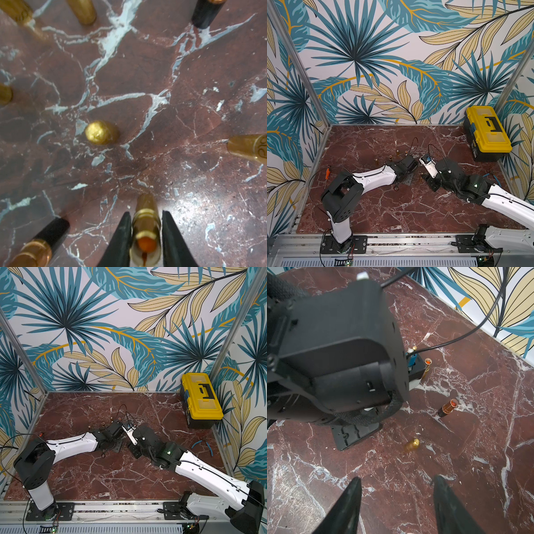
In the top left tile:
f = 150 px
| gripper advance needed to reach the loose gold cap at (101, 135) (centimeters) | 2.6 |
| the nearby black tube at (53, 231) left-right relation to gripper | left |
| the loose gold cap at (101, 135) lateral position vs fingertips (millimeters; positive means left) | 30 |
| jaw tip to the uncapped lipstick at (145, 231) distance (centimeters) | 1.5 |
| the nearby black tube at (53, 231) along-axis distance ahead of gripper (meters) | 0.009 |
